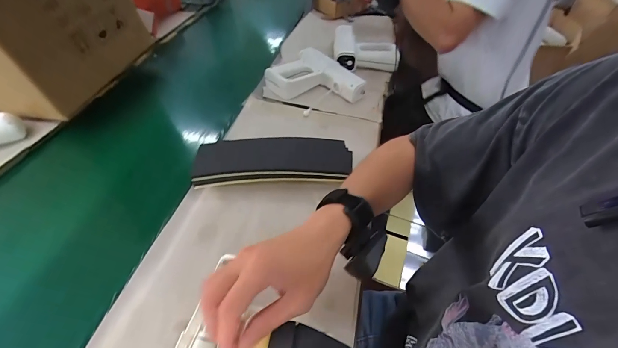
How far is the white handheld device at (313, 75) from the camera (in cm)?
76.1
